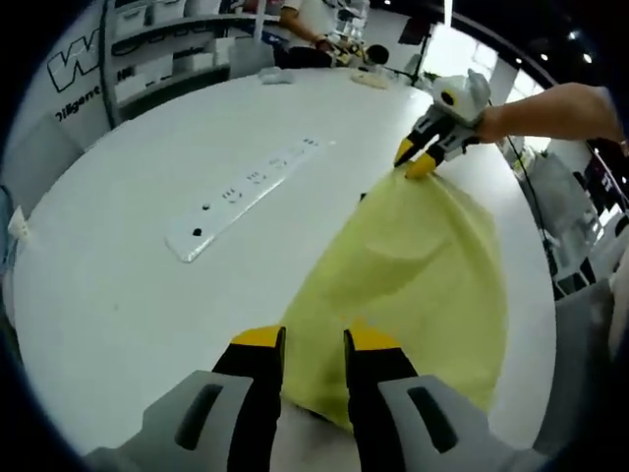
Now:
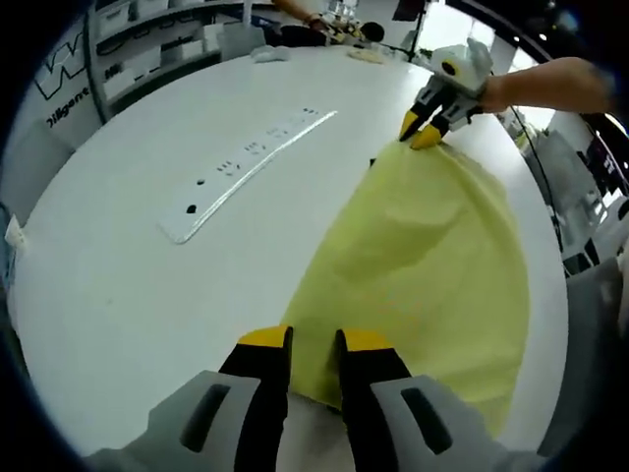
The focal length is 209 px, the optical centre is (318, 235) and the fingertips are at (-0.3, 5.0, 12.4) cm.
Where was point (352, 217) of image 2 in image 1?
[341, 248]
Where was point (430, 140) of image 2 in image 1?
[425, 169]
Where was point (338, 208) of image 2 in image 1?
[330, 238]
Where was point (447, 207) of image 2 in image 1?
[432, 239]
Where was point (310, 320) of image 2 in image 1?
[297, 339]
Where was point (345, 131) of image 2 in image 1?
[343, 160]
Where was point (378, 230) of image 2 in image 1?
[364, 261]
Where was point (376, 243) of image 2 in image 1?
[362, 272]
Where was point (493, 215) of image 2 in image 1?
[477, 247]
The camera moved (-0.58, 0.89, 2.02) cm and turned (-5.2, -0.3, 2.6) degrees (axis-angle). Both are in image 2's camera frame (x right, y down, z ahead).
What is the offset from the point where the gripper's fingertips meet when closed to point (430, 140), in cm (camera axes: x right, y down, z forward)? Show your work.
Match in image 1: (425, 169)
Lens distortion: too large to triangulate
Estimated depth ≈ 23.2 cm
Right of the camera ≈ 15.2 cm
Down from the camera ≈ -12.9 cm
Offset = (right, down, depth) - fingertips = (15.2, -12.9, 23.2) - (-0.3, 5.0, 12.4) = (15.5, -17.9, 10.8) cm
Between the fingers? no
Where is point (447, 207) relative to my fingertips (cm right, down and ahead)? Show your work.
Match in image 1: (432, 239)
Lens distortion: too large to triangulate
Estimated depth ≈ 19.3 cm
Right of the camera ≈ 13.9 cm
Down from the camera ≈ -3.0 cm
Offset = (right, down, depth) - fingertips = (13.9, -3.0, 19.3) - (-0.3, 5.0, 12.4) = (14.2, -8.0, 6.9) cm
Between the fingers? no
